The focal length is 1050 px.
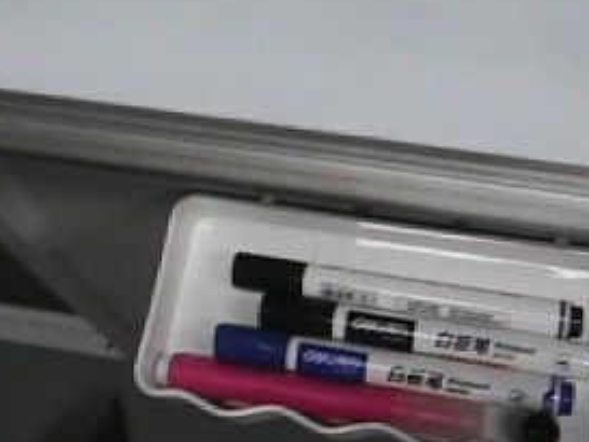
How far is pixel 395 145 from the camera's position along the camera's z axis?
277 millimetres

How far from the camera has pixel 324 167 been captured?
282mm

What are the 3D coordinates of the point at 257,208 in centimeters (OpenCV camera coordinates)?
(-1.5, -0.5, 43.4)

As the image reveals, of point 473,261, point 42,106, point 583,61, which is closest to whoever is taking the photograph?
point 583,61

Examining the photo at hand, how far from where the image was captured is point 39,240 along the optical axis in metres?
0.528

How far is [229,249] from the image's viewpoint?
44.5 cm

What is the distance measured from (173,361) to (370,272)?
0.280 feet

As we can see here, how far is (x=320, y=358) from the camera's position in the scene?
417 millimetres

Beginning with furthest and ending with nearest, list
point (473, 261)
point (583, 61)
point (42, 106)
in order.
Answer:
point (473, 261) > point (42, 106) > point (583, 61)

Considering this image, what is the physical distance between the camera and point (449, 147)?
0.272 metres

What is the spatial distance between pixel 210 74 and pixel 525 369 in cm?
19.2

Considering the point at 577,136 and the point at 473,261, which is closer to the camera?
the point at 577,136

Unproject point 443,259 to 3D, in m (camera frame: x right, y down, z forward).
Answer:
(0.060, 0.016, 0.421)

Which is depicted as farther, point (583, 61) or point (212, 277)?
point (212, 277)

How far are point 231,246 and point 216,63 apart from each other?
0.567 ft

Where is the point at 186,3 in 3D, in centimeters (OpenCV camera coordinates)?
(-2.8, -5.6, 27.4)

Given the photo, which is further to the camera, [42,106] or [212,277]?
[212,277]

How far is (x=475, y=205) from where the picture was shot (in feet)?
0.891

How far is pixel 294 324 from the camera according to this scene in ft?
1.399

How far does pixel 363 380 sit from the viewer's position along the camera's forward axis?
414mm

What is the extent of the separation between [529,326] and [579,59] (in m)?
0.178

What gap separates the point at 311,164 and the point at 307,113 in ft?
0.046

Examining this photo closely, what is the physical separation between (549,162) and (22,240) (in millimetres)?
321
